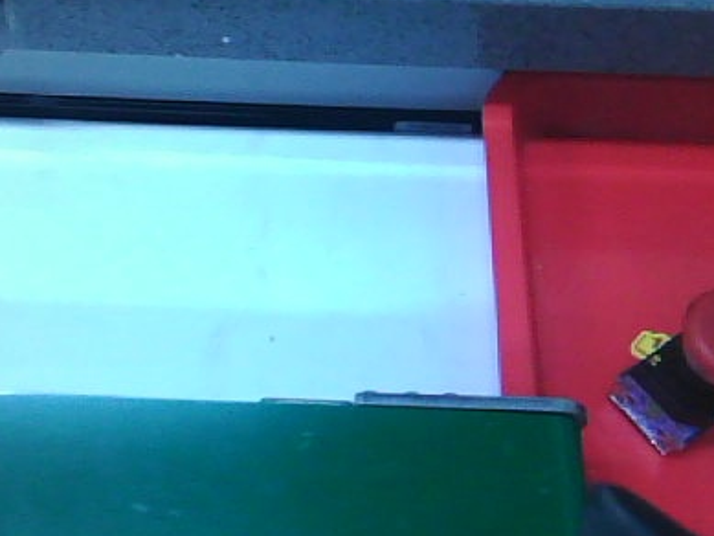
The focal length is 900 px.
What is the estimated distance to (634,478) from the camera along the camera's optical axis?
0.373 metres

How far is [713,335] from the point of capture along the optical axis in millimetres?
320

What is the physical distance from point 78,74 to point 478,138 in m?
0.201

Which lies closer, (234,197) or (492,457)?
(492,457)

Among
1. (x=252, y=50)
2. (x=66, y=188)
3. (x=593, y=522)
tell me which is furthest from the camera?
(x=66, y=188)

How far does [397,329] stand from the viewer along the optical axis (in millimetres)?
403

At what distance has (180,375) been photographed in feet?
1.262

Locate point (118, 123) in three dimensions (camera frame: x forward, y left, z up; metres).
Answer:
(0.459, 0.123, 0.074)

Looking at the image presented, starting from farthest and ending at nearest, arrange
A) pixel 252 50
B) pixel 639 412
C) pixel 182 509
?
pixel 252 50, pixel 639 412, pixel 182 509

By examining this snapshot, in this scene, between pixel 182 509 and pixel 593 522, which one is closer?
pixel 593 522

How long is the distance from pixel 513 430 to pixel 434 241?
14.0cm

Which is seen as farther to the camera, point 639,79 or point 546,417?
point 639,79

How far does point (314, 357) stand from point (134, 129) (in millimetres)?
158

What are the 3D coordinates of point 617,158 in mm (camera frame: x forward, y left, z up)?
(458, -127, 53)

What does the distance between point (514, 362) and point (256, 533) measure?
131 millimetres

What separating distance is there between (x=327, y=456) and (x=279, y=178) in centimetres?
18.2

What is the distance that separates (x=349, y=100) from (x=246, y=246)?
96 millimetres

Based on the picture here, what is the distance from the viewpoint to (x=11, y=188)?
0.432 metres

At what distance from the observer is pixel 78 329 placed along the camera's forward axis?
1.292 feet

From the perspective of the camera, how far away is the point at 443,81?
0.439 m

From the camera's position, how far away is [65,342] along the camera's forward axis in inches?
15.36

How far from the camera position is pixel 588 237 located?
434mm

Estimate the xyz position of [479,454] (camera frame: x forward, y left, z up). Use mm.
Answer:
(304, -41, -63)
